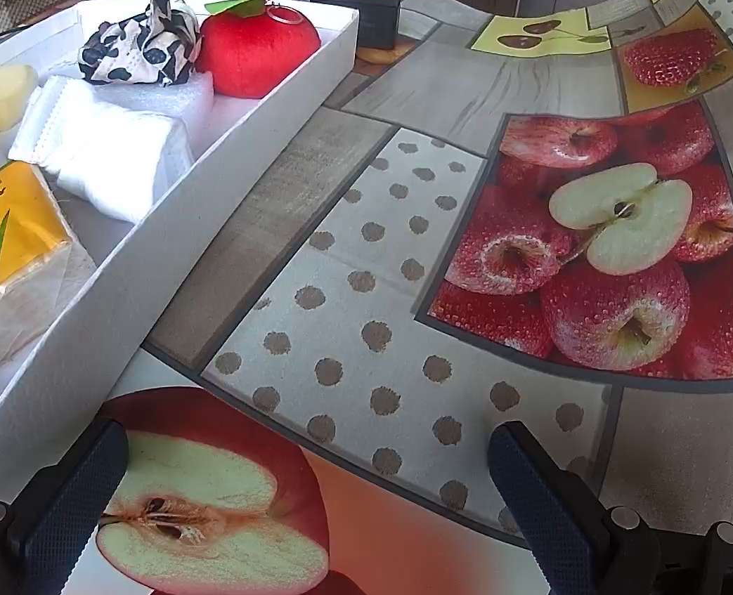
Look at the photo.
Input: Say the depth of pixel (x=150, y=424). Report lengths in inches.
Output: 4.3
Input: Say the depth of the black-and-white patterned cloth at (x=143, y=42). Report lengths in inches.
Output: 6.0
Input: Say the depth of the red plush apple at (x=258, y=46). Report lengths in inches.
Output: 7.4
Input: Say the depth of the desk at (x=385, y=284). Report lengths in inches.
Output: 6.0
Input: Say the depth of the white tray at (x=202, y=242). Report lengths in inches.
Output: 5.7
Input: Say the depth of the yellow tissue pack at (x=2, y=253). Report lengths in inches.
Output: 3.9
